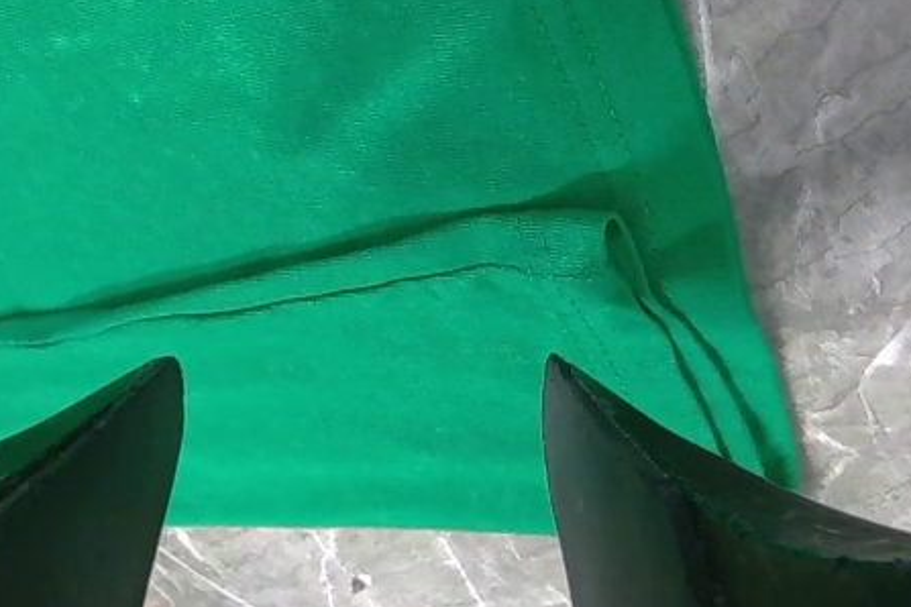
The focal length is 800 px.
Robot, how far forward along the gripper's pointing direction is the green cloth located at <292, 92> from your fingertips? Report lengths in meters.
It's 0.048 m.
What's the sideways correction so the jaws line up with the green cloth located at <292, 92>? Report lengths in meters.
That's 0.014 m left.
